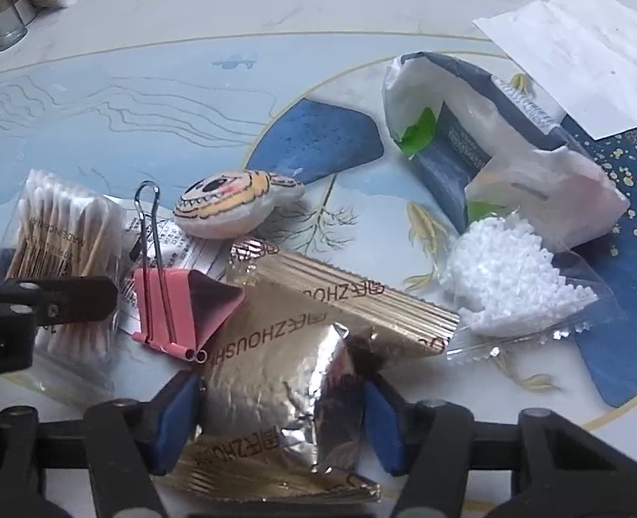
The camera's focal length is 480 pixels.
<question>I want to know how far the foil snack packet at [284, 383] is from the camera.</question>
<answer>The scene depth at the foil snack packet at [284, 383] is 126 millimetres.</answer>
<question>How far from the camera would you say the surface at [636, 107] is?</question>
<answer>Seen from the camera, the surface at [636, 107] lies at a depth of 246 millimetres.</answer>
<question>What's the depth of the surface at [198, 245] in this frame?</question>
<answer>The camera sees the surface at [198, 245] at a depth of 215 millimetres.</answer>
<question>Can you tell me which is farther away, the surface at [265, 493] or the surface at [544, 235]?</question>
<answer>Between the surface at [265, 493] and the surface at [544, 235], the greater distance from the camera belongs to the surface at [544, 235].</answer>
<question>distance between the surface at [214, 319] and the foil snack packet at [284, 383]?</question>
<answer>The 3D distance between the surface at [214, 319] and the foil snack packet at [284, 383] comes to 39 millimetres.</answer>
<question>Let me know the depth of the surface at [594, 19].</question>
<answer>Seen from the camera, the surface at [594, 19] lies at a depth of 305 millimetres.</answer>
